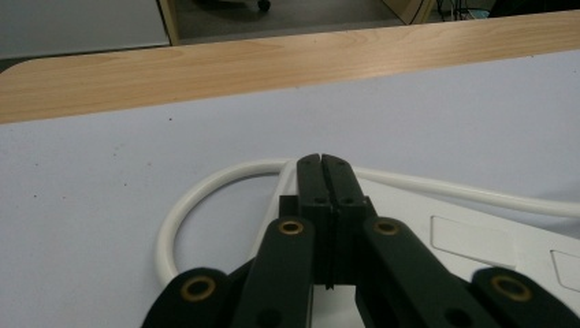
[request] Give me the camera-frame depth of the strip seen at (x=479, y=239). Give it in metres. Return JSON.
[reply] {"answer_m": 0.110}
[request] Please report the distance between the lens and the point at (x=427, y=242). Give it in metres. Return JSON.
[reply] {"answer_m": 0.109}
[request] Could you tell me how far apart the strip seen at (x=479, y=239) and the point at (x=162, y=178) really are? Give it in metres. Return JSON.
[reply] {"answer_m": 0.142}
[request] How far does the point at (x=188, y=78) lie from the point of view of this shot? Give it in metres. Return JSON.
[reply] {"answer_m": 0.231}
